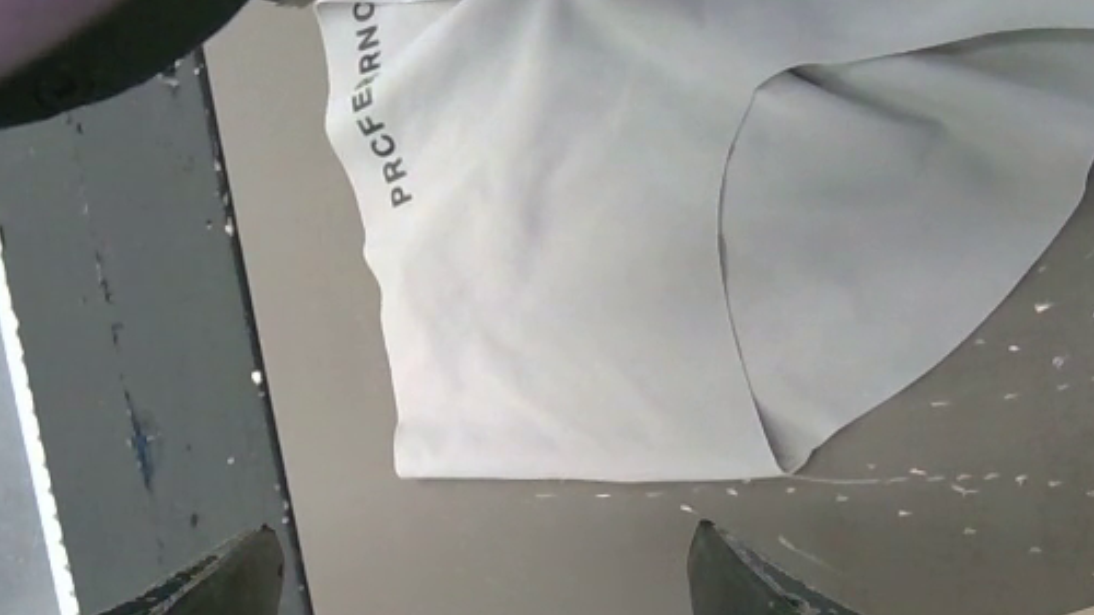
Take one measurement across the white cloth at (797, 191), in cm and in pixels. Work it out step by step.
Physical size ≈ 20.0 cm
Opposite edges: (357, 191), (1081, 191)
Apparent size = 1081 - 357 = 724 px
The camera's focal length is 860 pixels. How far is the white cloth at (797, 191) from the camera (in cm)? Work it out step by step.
Distance = focal length × physical size / apparent size = 860 × 20.0 / 724 = 23.8 cm
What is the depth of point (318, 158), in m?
0.284
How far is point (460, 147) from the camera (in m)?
0.262
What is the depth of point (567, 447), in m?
0.259
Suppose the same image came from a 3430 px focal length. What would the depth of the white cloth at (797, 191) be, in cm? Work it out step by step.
Distance = focal length × physical size / apparent size = 3430 × 20.0 / 724 = 94.8 cm
